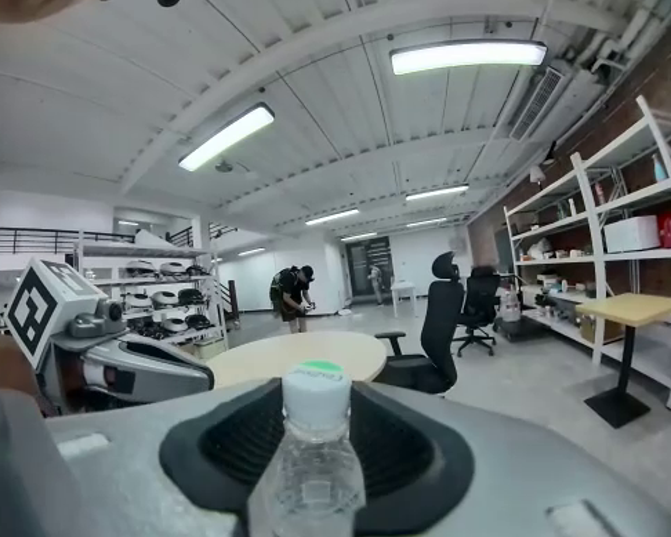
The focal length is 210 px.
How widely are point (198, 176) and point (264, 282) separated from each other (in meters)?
3.355

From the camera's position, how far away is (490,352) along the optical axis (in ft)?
6.574

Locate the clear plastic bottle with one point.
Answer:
[314,482]

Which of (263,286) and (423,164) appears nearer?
(423,164)

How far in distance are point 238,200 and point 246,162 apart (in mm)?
1157

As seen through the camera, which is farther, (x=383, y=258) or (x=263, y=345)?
(x=383, y=258)

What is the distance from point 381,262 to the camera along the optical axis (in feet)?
18.289

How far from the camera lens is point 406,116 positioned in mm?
2098

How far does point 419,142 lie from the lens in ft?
8.281

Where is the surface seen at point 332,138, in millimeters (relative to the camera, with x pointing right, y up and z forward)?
(-23, 1599, 2378)

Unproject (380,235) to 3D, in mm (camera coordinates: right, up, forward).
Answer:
(1200, 888, 5550)

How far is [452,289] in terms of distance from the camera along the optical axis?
1156 mm

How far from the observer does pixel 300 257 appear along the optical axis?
526.9cm

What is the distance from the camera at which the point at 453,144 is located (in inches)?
94.55

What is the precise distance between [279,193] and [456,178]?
3449 mm

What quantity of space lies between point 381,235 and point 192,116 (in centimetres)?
485.7

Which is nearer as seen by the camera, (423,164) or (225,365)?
(225,365)

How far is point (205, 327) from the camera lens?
104.97 inches
